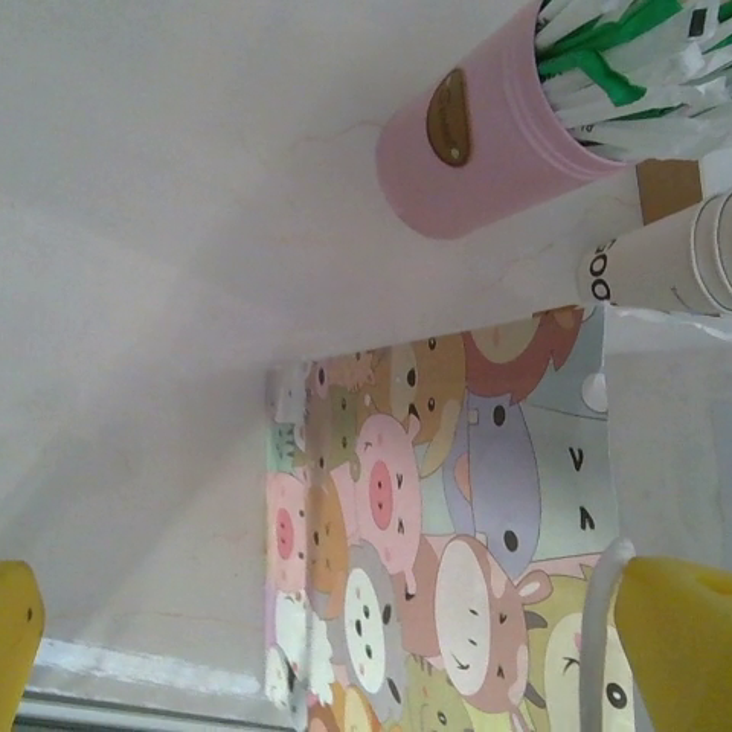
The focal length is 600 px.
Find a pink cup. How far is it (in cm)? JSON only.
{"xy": [478, 151], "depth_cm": 34.5}
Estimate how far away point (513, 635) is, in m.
0.17
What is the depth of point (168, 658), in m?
0.35
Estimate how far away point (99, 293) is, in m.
0.35
